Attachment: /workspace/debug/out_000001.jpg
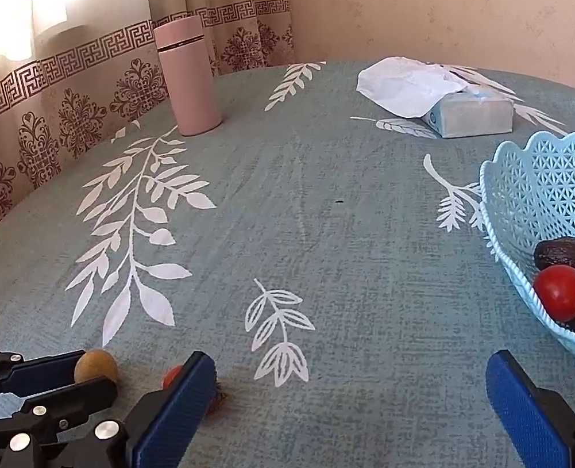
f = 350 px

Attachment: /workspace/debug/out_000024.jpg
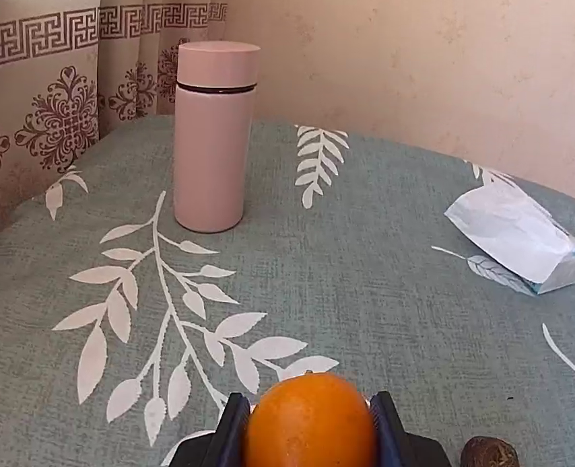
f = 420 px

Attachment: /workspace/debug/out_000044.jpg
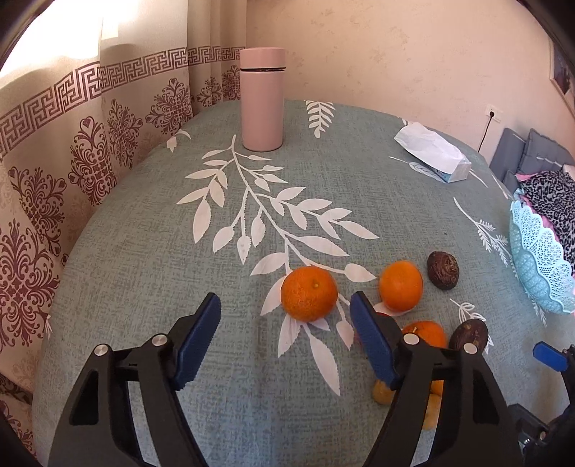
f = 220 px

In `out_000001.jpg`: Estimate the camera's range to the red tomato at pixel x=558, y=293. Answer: 12.5 centimeters
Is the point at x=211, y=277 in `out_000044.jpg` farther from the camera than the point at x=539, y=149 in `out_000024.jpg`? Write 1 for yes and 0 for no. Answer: 0
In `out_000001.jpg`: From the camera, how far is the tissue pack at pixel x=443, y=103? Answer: 30.3 centimeters
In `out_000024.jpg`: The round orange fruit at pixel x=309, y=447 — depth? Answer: 8.7 centimeters
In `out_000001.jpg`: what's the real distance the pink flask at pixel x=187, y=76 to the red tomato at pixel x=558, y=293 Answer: 45.0 centimeters
